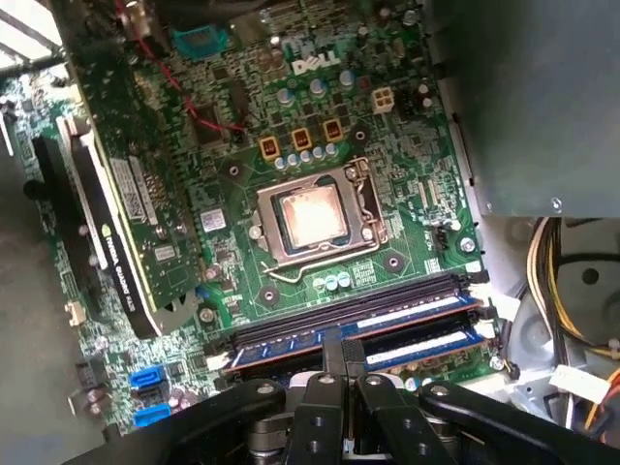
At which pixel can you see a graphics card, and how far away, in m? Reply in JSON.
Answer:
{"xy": [107, 232], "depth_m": 0.154}

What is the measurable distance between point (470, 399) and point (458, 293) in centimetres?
11.8

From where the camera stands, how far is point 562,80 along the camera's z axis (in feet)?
0.430

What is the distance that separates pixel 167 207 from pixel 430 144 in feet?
0.484

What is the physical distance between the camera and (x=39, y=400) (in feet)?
0.639

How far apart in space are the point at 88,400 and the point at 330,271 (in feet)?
0.534

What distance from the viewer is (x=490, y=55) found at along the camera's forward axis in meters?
0.172

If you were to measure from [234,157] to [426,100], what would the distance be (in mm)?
111

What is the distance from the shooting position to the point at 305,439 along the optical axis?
0.082 metres

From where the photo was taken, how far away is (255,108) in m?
0.219

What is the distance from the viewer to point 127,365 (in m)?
0.229

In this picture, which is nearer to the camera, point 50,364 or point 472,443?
point 472,443

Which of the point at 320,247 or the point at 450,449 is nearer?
the point at 450,449

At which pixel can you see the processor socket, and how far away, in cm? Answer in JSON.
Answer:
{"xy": [312, 215], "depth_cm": 21.7}

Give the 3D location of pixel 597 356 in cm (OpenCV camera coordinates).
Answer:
(16.1, 6.7, 21.2)

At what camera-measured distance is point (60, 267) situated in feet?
0.745

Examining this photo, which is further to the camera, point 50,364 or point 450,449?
point 50,364

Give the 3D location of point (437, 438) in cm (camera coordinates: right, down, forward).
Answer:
(2.8, 4.4, 8.3)

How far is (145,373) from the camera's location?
0.222m
